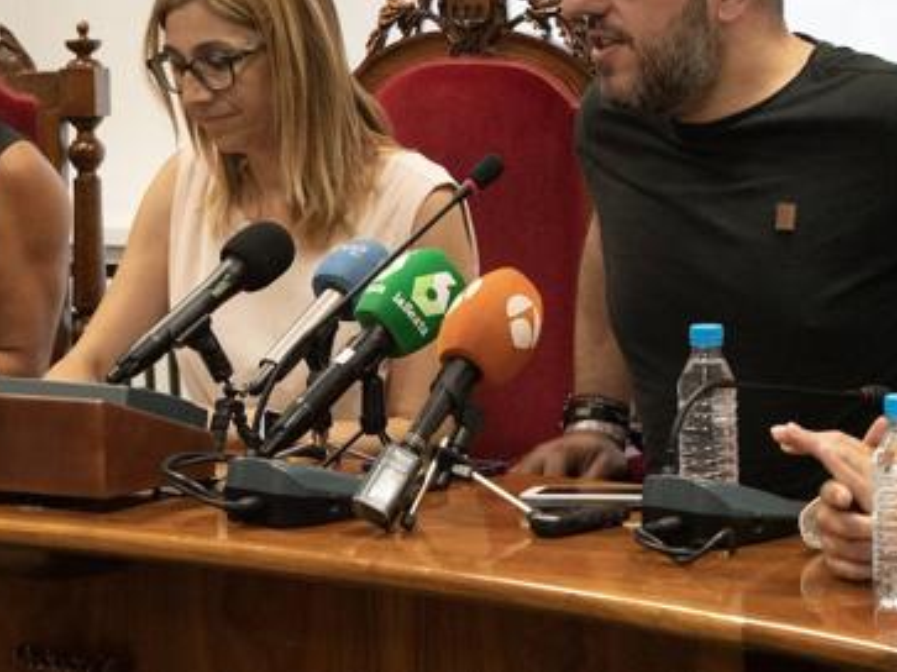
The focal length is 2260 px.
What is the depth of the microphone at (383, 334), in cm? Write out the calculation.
Opposite edges: (453, 262), (265, 451)
True span parallel to the image plane ≈ 25.8 cm
Apparent span = sqrt((453 - 265)^2 + (451 - 262)^2) = 267 px
Distance = focal length * true span / apparent span = 2260 * 25.8 / 267 = 218.4 cm
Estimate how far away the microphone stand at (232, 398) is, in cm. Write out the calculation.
Opposite edges: (199, 322), (255, 449)
True span parallel to the image plane ≈ 14.4 cm
Apparent span = sqrt((255 - 199)^2 + (449 - 322)^2) = 139 px
Distance = focal length * true span / apparent span = 2260 * 14.4 / 139 = 234.1 cm
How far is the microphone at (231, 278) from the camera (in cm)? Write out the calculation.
Opposite edges: (106, 378), (289, 232)
True span parallel to the image plane ≈ 24.0 cm
Apparent span = sqrt((289 - 106)^2 + (378 - 232)^2) = 234 px
Distance = focal length * true span / apparent span = 2260 * 24.0 / 234 = 231.8 cm
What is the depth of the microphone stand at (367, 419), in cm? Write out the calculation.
Opposite edges: (378, 366), (330, 466)
True span parallel to the image plane ≈ 11.3 cm
Apparent span = sqrt((378 - 330)^2 + (466 - 366)^2) = 111 px
Distance = focal length * true span / apparent span = 2260 * 11.3 / 111 = 230.1 cm
